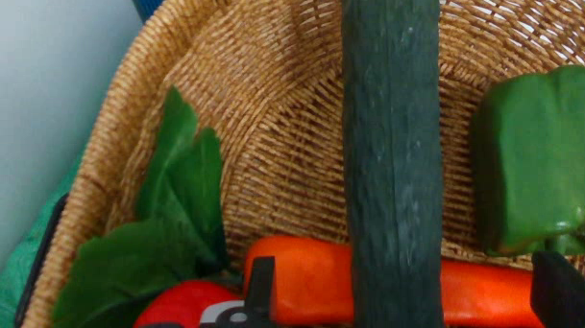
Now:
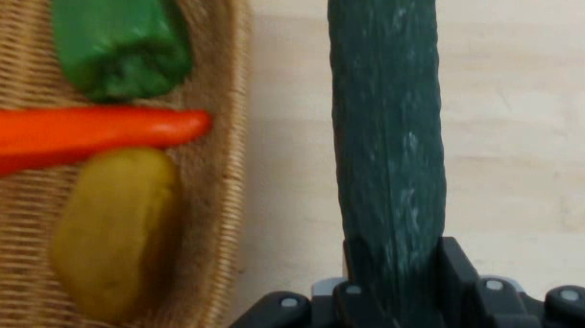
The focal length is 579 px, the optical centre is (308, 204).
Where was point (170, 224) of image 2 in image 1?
out of view
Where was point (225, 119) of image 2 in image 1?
out of view
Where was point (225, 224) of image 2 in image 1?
out of view
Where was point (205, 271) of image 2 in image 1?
out of view
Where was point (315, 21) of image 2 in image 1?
out of view
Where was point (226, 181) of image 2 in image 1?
out of view
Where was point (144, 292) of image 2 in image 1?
out of view
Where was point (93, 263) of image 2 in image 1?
out of view
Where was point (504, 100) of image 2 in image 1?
out of view
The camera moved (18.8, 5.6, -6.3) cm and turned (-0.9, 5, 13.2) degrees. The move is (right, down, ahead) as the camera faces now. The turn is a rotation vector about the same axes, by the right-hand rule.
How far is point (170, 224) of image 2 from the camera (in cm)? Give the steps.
In image 1: out of view, so can't triangulate
Depth by eye: about 30.2 cm
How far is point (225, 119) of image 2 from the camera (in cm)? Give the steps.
In image 1: out of view, so can't triangulate
Depth by eye: about 30.7 cm
